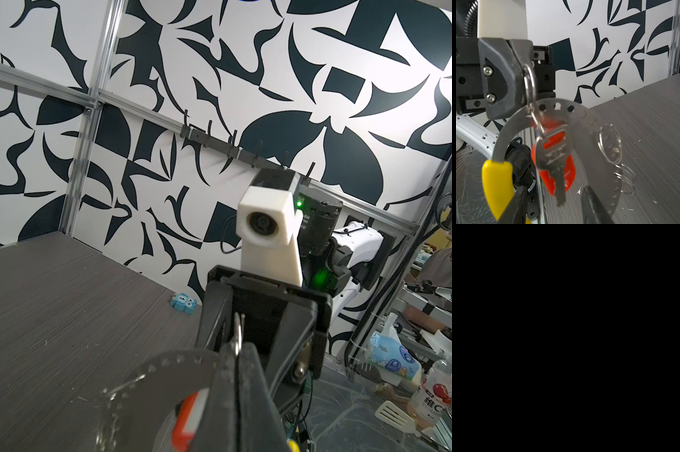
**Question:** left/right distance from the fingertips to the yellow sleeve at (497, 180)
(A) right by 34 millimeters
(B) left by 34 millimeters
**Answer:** (B) left by 34 millimeters

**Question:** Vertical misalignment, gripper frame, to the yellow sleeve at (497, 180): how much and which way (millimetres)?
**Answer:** up by 6 millimeters

